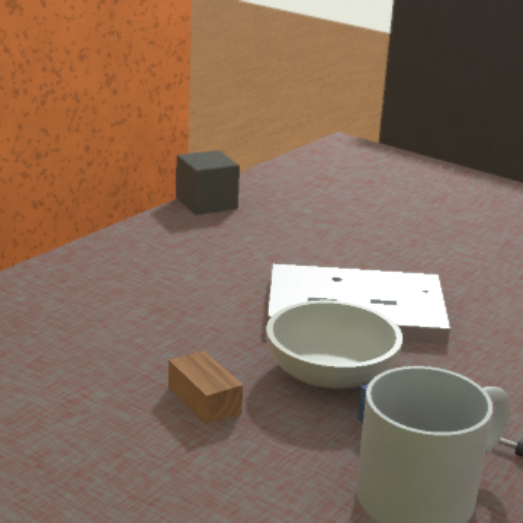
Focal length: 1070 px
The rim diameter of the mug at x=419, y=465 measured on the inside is 3 inches.
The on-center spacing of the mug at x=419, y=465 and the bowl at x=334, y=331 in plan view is 6 inches.
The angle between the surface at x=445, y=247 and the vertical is 90°.
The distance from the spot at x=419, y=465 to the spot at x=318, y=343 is 8 inches.
